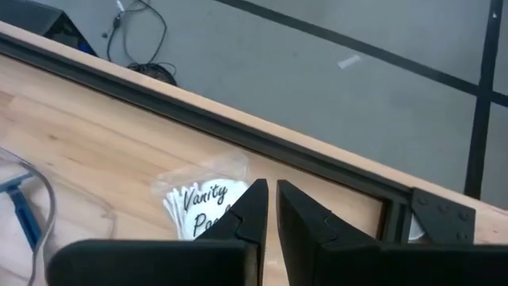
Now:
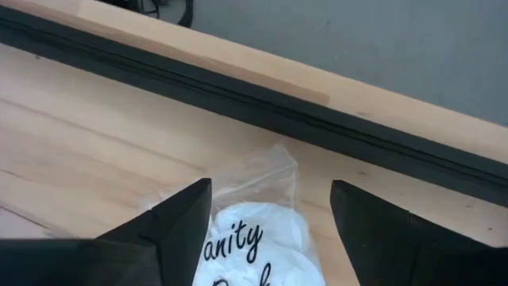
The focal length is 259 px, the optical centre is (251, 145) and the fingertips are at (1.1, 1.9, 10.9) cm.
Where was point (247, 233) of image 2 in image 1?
[218, 189]
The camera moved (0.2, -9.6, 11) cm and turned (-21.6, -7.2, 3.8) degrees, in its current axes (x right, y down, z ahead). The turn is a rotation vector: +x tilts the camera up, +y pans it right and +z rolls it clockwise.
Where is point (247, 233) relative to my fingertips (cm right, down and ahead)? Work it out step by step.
Match in image 1: (218, 189)
Lens distortion: small
Corrected for the turn = (218, 189) rotated by (21.6, 7.2, -3.8) degrees = (251, 91)
Parallax in y = 91 - 233 = -142 px
Pixels from centre = 91 - 145 = -54 px
Depth = (focal length * move down - pixels from centre * move ahead) / parallax = (259 * (-9.6) - (-54) * 11) / (-142) = (-2486.4 - (-594)) / (-142) = -1892.4 / (-142) = 13.3 cm
Right of the camera = (x - centre x) * depth / focal length = (247 - 251) * 13.3 / 259 = -0.2 cm
Down from the camera = (y - centre y) * depth / focal length = (233 - 145) * 13.3 / 259 = 4.5 cm
From the fingertips = (right, down, depth) - fingertips = (-0.2, 4.5, 13.3) - (1.1, 1.9, 10.9) = (-1.3, 2.6, 2.4) cm
Is that point where the fingertips would close? no
